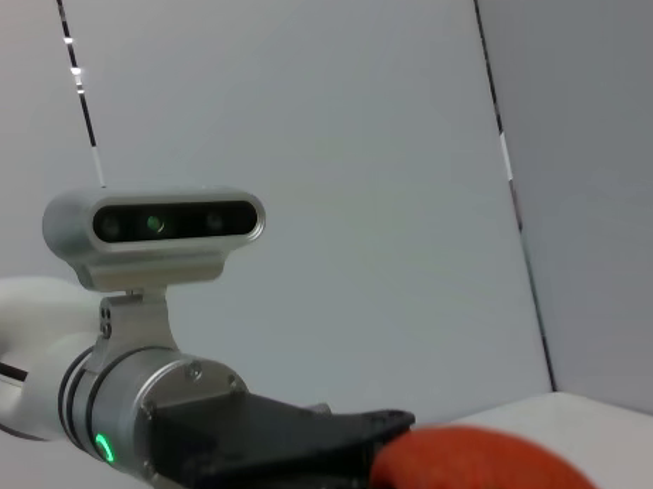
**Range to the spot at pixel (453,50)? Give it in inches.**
Approximately 33.8 in

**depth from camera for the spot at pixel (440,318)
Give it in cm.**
Approximately 86.4 cm

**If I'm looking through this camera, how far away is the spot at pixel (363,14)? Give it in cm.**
Approximately 83.4 cm

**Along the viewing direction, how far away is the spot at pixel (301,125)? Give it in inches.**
Approximately 32.4 in

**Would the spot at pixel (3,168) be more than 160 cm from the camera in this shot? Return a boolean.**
False

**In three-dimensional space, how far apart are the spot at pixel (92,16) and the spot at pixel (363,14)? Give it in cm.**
Approximately 25.5 cm

